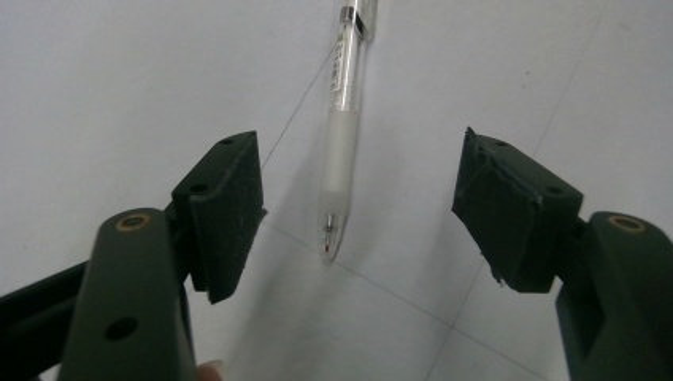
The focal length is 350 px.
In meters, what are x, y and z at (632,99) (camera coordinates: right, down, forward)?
(0.121, -0.037, 0.140)

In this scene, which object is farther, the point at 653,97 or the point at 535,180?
the point at 653,97

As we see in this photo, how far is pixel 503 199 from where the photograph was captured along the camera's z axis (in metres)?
0.09

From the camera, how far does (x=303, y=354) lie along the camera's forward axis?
0.13 m

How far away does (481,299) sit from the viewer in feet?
0.43

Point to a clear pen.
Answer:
[343, 119]

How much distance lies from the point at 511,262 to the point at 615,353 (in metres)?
0.03

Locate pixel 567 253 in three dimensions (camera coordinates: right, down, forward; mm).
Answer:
(51, 14, 76)

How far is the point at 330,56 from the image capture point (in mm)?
141

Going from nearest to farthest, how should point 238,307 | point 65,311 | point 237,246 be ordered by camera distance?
point 65,311, point 237,246, point 238,307

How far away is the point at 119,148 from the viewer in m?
0.14

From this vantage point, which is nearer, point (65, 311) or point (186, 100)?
point (65, 311)

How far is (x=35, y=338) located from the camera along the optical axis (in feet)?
0.20

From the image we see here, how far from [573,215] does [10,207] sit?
0.613 ft

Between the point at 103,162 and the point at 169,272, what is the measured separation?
0.10 m

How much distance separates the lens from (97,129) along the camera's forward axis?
0.14 metres

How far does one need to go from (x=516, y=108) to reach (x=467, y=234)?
55 millimetres

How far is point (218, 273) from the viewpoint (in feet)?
0.27
